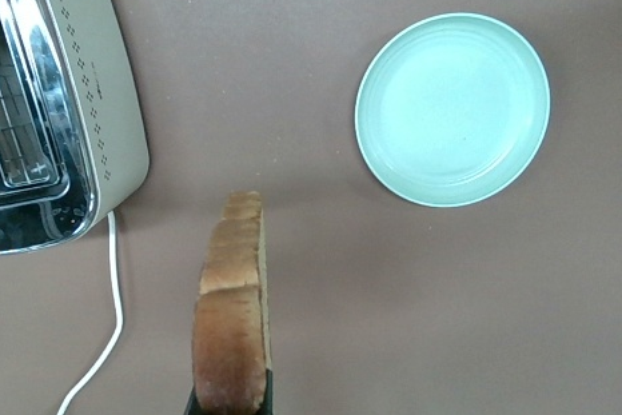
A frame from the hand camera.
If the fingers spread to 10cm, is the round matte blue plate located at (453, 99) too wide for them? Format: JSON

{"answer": true}

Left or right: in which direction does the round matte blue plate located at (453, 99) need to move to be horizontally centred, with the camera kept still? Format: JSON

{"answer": "left"}

